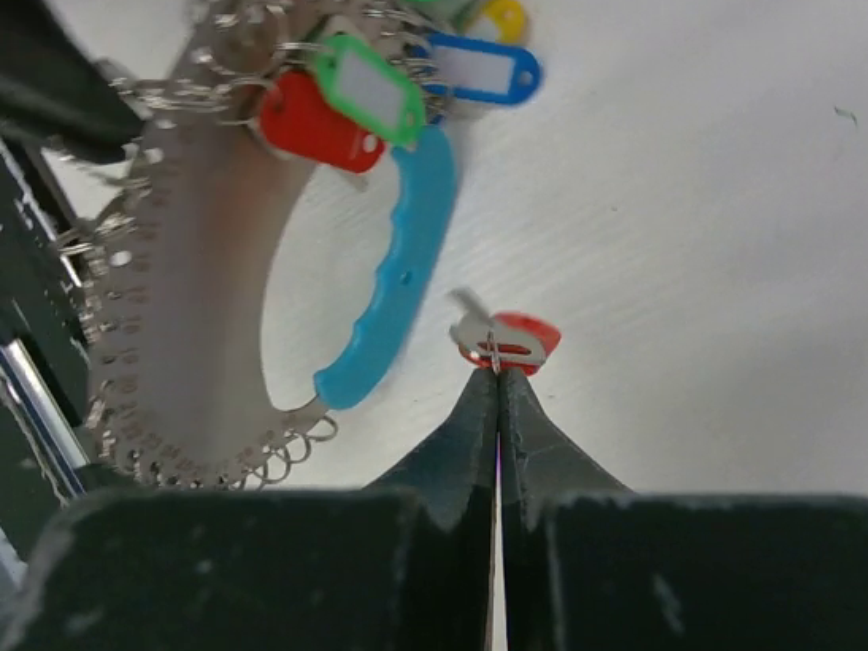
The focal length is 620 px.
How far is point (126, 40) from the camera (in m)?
0.27
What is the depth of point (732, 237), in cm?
23.3
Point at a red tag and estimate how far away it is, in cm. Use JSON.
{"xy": [302, 124], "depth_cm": 18.4}
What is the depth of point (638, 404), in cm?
25.0
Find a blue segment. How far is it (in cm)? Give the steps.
Position in the image: (429, 180)
Opposite edges: (344, 409), (440, 129)
Size in the image = sqrt((440 - 344)^2 + (409 - 129)^2) = 296 px
Physical size: about 11.2 cm
Depth = focal length * physical size / size in the image = 620 * 11.2 / 296 = 23.5 cm
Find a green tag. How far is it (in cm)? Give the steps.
Position in the image: (361, 84)
Opposite edges: (316, 54), (424, 122)
Size in the image = sqrt((424 - 316)^2 + (122 - 54)^2) = 128 px
Physical size: about 4.2 cm
Depth = focal length * physical size / size in the image = 620 * 4.2 / 128 = 20.3 cm
